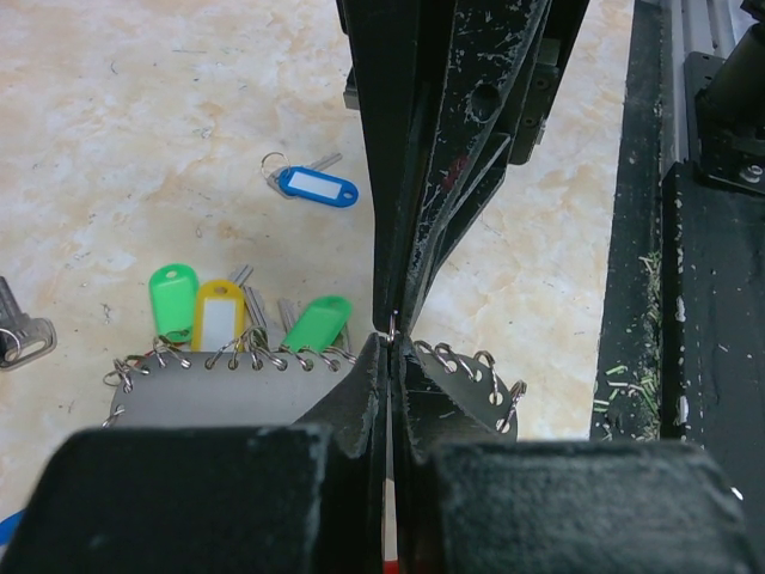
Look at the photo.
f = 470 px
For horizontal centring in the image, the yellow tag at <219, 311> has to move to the right.
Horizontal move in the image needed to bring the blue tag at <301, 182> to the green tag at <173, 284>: left.
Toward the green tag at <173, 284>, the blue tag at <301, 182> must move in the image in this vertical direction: down.
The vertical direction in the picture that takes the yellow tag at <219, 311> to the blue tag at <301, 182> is up.
